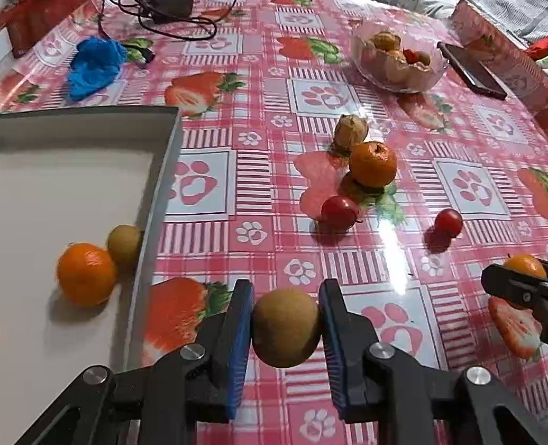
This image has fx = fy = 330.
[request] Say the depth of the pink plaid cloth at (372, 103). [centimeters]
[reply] 32.2 centimeters
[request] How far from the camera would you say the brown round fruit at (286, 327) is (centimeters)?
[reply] 10.0 centimeters
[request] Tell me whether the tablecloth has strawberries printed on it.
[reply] Yes, the tablecloth has strawberries printed on it.
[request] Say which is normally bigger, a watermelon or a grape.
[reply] A watermelon is normally much bigger than a grape.
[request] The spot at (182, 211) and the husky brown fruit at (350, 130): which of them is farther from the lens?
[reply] the husky brown fruit at (350, 130)
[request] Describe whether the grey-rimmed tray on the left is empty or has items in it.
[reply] It has items in it.
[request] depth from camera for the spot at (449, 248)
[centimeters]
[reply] 22.1 centimeters
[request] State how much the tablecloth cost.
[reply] Can't tell from the photo.
